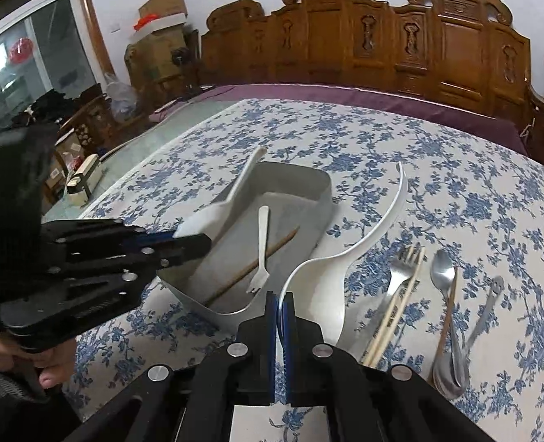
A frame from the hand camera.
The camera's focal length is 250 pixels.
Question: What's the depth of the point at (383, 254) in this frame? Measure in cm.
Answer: approximately 26.2 cm

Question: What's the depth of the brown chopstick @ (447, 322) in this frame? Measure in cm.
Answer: approximately 18.5 cm

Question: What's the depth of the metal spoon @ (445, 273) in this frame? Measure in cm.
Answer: approximately 22.3 cm

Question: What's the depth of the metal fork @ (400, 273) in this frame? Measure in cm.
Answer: approximately 22.6 cm

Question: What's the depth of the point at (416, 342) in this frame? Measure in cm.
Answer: approximately 18.4 cm

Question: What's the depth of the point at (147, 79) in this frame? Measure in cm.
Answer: approximately 157.3 cm

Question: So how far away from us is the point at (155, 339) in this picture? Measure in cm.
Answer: approximately 23.6 cm

